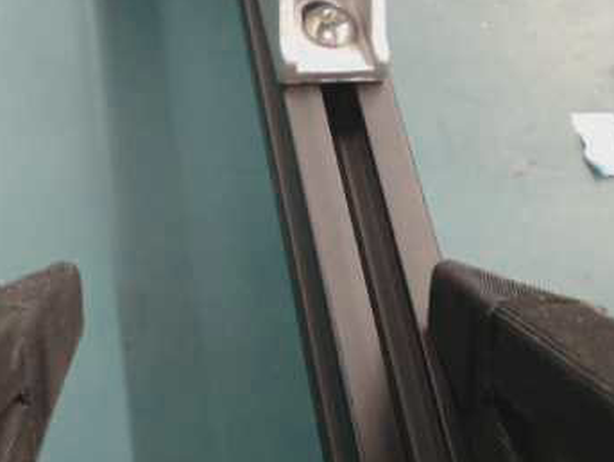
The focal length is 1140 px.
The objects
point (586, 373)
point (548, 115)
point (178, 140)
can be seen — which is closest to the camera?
point (586, 373)

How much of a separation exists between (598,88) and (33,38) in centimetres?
12.6

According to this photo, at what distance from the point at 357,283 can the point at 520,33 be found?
0.381 ft

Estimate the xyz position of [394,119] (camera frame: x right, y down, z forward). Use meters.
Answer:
(0.015, -0.019, 0.195)

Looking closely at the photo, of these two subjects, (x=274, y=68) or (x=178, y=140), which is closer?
(x=274, y=68)

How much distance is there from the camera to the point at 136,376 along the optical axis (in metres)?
0.198

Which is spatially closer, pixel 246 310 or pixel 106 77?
pixel 246 310

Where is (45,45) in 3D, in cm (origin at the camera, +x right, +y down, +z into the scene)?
(-5.5, -3.9, 23.9)

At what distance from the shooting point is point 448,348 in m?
0.163

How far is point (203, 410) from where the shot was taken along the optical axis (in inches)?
7.73

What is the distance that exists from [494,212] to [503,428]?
0.099 metres

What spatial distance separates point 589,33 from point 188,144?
0.103 meters

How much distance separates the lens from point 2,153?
220mm

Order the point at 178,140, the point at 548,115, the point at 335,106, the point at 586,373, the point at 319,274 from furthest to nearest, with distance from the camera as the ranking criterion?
the point at 548,115 → the point at 178,140 → the point at 335,106 → the point at 319,274 → the point at 586,373

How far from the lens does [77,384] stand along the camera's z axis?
19.4 centimetres

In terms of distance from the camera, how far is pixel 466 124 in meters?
0.248

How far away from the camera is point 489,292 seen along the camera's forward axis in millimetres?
146

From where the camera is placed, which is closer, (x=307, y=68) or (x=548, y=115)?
(x=307, y=68)

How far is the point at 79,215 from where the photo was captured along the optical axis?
0.705ft

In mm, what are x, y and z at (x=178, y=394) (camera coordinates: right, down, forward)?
(-22, 29, 197)

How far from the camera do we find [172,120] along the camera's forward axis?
0.233 m

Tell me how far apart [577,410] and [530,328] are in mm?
17

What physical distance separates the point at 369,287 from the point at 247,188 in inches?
2.19
